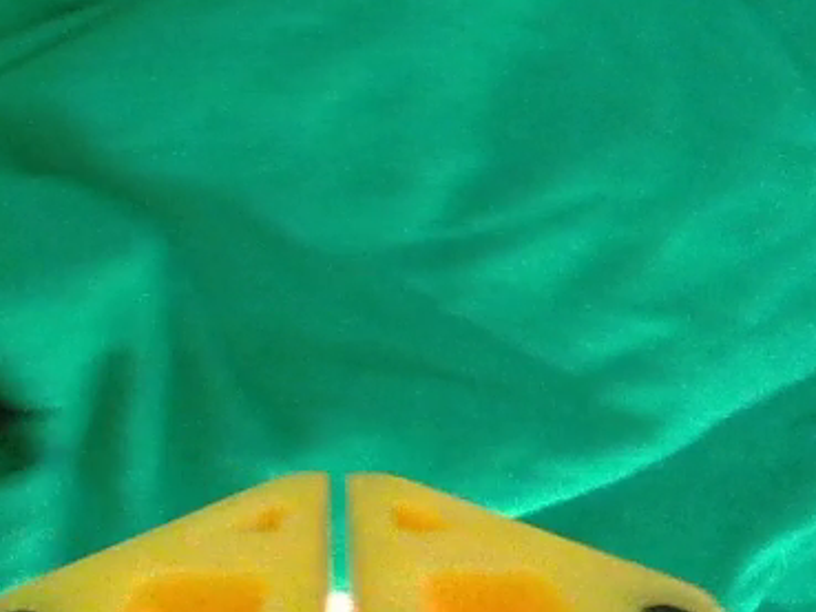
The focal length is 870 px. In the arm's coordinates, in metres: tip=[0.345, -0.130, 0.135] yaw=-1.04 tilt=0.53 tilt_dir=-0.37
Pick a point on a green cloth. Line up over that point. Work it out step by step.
Green cloth: pixel (489, 78)
Where the gripper would land: (140, 304)
Error right in the image ≈ 0.088 m
Error up in the image ≈ 0.046 m
Image right, in the arm's axes = (cos(yaw), sin(yaw)) = (cos(-1.04), sin(-1.04)) = (0.506, -0.862)
Image up, in the arm's axes = (-sin(yaw), cos(yaw)) = (0.862, 0.506)
Move = error right * image right + error up * image up = 0.088 * (0.506, -0.862) + 0.046 * (0.862, 0.506) = (0.084, -0.053) m
New position = tip + move = (0.345, -0.130) + (0.084, -0.053) = (0.429, -0.183) m
Length of the move = sqrt(0.084^2 + (-0.053)^2) = 0.099 m
Lined up before the move (within 0.02 m)? 0.099 >= 0.02, so no
